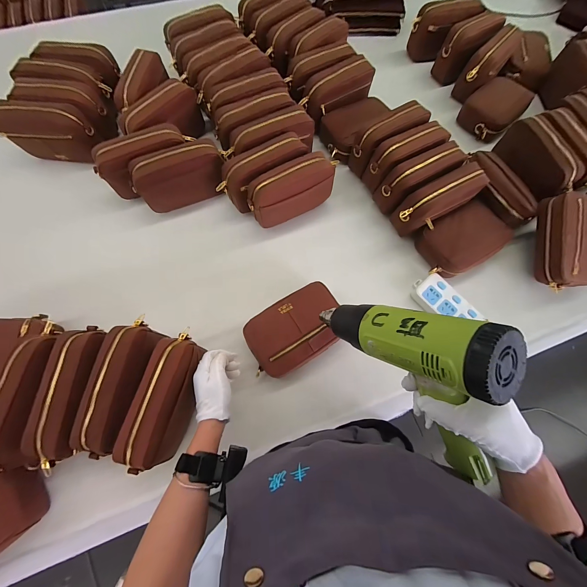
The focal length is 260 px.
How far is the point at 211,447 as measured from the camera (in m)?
0.385

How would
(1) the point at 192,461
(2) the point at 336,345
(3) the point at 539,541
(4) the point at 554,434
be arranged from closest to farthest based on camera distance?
(3) the point at 539,541 → (1) the point at 192,461 → (2) the point at 336,345 → (4) the point at 554,434

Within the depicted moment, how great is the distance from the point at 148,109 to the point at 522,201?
32.26 inches

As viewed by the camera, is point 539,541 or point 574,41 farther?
point 574,41

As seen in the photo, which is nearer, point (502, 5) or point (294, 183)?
point (294, 183)

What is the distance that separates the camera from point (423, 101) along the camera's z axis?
2.530 feet

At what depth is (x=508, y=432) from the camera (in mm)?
259

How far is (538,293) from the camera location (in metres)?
0.558

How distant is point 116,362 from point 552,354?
1.791m

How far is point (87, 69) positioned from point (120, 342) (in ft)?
2.219

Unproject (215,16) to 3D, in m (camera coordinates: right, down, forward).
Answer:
(-0.199, -0.706, 0.677)

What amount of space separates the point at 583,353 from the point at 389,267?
1.317 meters

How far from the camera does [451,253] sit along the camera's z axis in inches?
22.00

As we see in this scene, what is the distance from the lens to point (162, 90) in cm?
59.4

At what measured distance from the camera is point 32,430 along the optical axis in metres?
0.378

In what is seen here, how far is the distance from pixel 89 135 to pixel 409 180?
0.713 meters

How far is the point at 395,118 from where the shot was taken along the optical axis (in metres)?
0.561

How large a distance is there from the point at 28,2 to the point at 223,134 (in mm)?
1136

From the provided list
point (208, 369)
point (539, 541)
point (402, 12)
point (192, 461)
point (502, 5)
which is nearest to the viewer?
point (539, 541)

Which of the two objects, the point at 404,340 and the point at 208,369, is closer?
the point at 404,340

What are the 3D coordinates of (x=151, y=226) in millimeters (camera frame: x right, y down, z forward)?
(-331, -156, 617)

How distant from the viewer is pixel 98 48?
0.630 meters

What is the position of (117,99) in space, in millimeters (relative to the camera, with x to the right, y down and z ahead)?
(-399, -438, 599)
